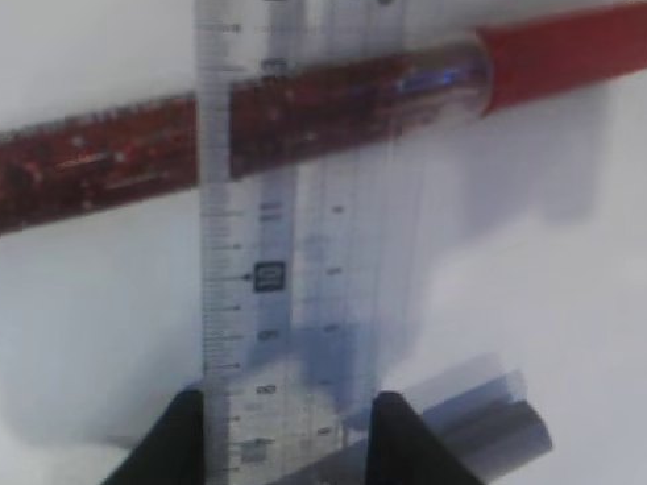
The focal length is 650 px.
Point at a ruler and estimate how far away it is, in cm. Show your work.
Location: (291, 235)
Opposite edges: (203, 288), (377, 288)
Size in the image = 377 − 203 = 174 px
Real size ≈ 3.3 cm
Depth = focal length × real size ÷ size in the image = 650 × 3.3 ÷ 174 = 12.3 cm
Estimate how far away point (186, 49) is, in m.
0.100
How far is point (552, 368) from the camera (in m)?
0.139
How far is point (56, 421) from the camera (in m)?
0.115
